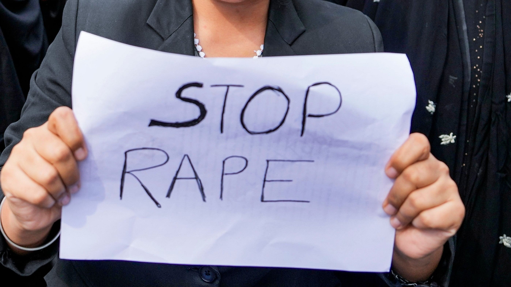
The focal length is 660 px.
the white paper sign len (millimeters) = 281
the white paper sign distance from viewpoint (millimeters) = 575
